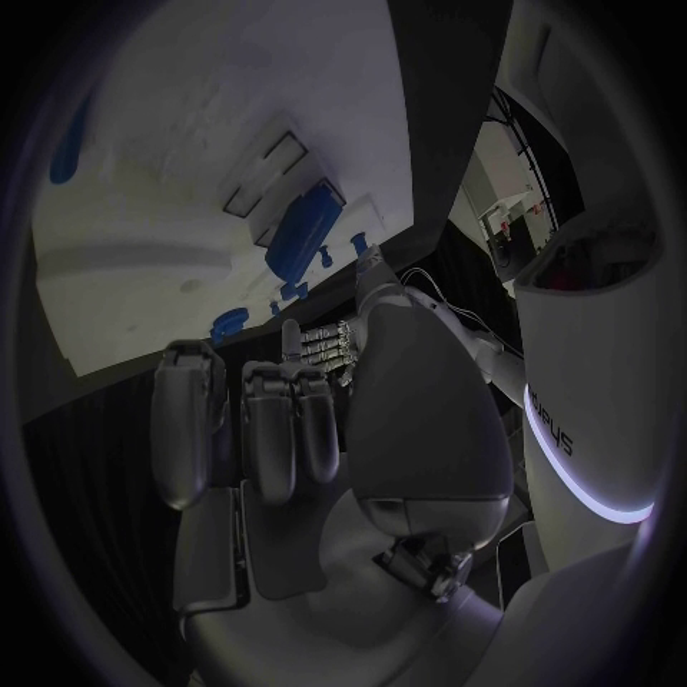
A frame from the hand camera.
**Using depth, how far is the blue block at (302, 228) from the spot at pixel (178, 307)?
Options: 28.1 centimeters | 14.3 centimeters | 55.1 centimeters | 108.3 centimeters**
14.3 centimeters

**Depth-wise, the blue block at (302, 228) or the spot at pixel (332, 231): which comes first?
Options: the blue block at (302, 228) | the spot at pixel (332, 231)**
the blue block at (302, 228)

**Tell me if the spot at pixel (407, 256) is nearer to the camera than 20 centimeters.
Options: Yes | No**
No

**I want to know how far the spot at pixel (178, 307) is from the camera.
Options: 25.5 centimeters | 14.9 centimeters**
14.9 centimeters

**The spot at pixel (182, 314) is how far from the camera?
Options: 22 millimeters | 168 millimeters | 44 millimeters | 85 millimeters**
168 millimeters

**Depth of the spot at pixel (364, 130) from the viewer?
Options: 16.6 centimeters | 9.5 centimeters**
9.5 centimeters

